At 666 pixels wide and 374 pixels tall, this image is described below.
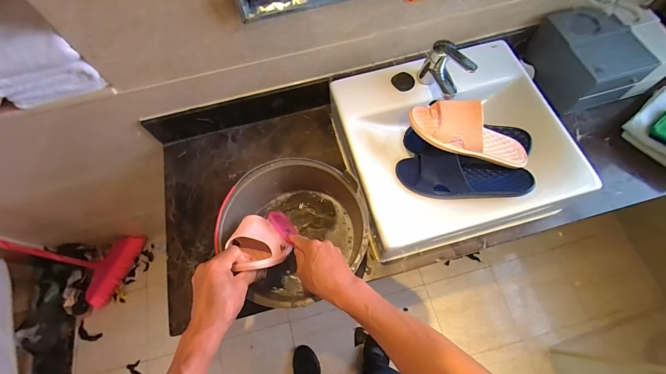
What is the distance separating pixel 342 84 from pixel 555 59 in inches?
19.45

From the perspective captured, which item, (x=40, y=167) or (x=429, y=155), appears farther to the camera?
(x=40, y=167)

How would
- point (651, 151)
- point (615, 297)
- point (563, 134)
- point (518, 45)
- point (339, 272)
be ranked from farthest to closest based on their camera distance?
point (615, 297)
point (518, 45)
point (651, 151)
point (563, 134)
point (339, 272)

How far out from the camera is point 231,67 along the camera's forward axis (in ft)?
2.28

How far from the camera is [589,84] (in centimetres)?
65.1

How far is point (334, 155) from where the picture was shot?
80.9 cm

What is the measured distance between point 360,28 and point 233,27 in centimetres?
27.4

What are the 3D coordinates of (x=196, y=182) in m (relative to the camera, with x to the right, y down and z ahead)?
(-0.365, -0.012, 0.809)

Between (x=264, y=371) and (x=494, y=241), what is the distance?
3.434ft

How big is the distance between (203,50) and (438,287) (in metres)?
1.20

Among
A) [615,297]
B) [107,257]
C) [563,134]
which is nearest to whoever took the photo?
[563,134]

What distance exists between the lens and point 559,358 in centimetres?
127.8

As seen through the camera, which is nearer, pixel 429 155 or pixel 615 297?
pixel 429 155

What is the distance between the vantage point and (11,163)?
1.11 m

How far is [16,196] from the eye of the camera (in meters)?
1.17

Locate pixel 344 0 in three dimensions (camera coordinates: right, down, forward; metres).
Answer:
(0.021, -0.344, 0.559)

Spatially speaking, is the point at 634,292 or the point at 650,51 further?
the point at 634,292

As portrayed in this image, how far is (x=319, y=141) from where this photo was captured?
0.83m

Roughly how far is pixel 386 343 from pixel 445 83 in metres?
0.51

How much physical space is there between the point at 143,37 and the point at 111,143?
3.210ft

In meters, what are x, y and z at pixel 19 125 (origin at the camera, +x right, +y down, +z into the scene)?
(-1.105, -0.216, 1.068)

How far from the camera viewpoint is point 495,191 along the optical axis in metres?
0.62

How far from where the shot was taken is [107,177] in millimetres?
1374
